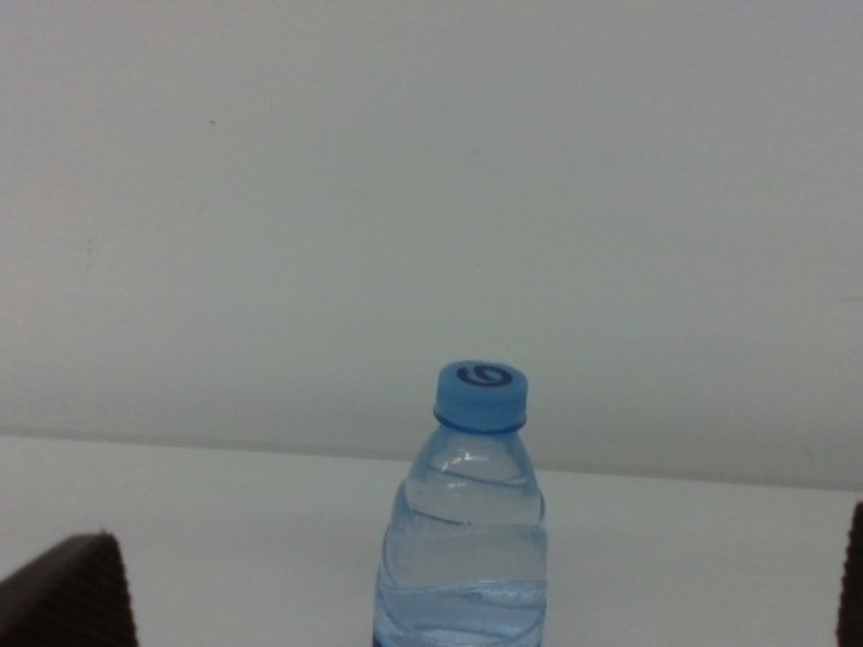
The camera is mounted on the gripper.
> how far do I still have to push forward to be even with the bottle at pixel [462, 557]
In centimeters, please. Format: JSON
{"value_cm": 20.3}
